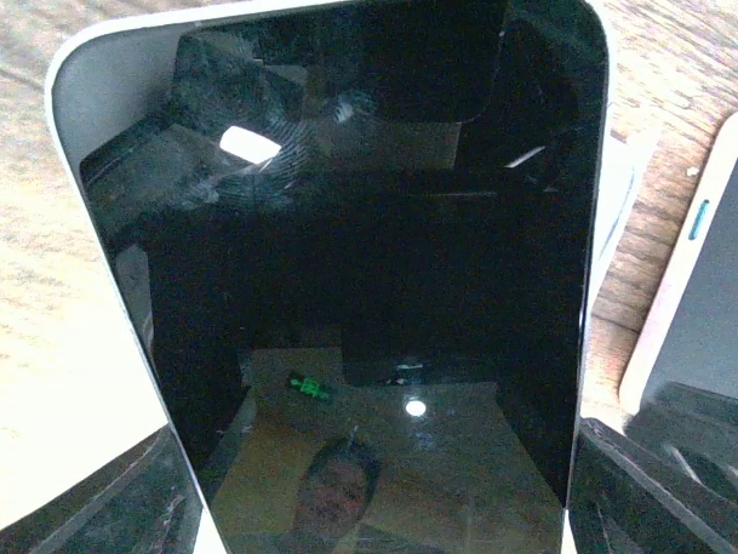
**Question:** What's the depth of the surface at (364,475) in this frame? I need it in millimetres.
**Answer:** Somewhere near 83 mm.

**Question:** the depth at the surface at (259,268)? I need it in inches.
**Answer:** Roughly 2.7 in from the viewpoint.

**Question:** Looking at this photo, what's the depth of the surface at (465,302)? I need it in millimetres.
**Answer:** I'd estimate 70 mm.

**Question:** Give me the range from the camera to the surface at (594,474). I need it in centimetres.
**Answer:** About 8.1 cm from the camera.

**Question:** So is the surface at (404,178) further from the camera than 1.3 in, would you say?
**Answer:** yes

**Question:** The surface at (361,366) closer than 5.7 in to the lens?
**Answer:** yes

